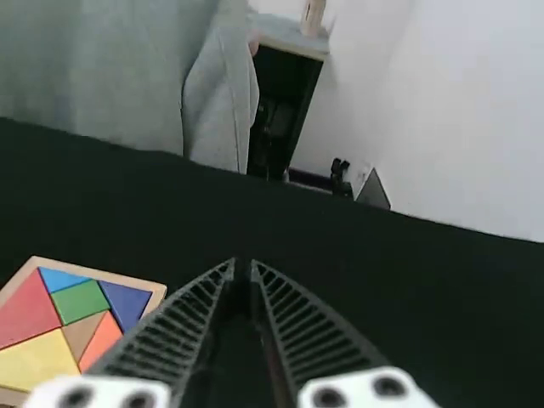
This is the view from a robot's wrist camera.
Can you tell how far the spot at pixel (497, 250) is from the camera (m)?
Answer: 0.497 m
i need the depth for the tray at (21, 275)
[m]
Answer: 0.320 m
nearer the camera? the spot at pixel (214, 235) or the spot at pixel (538, 77)
Answer: The spot at pixel (214, 235)
